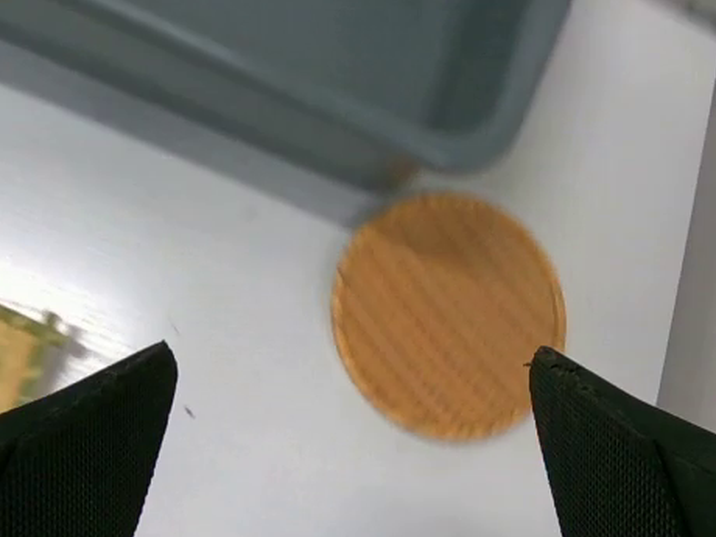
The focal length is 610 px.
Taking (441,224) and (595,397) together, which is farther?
(441,224)

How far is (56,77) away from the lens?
16.89 inches

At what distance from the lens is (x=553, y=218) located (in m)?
0.492

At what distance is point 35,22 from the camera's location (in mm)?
396

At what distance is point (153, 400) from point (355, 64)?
38.8cm

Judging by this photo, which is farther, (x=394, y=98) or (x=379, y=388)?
(x=394, y=98)

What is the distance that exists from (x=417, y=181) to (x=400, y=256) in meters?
0.067

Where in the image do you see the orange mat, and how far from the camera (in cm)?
[447, 313], 44.3 cm

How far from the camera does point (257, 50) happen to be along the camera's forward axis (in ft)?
1.497

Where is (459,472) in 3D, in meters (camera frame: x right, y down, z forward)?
(0.072, 0.145, 0.428)

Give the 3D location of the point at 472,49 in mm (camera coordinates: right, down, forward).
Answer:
(88, -169, 470)

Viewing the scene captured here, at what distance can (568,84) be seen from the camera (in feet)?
1.730

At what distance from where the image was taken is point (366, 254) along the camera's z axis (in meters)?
0.430

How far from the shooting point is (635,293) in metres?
0.493

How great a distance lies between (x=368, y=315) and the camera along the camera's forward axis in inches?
16.69

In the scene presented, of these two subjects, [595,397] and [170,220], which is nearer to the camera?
[595,397]

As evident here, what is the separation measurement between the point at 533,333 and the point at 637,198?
0.166 m

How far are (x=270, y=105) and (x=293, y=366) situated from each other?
0.173m
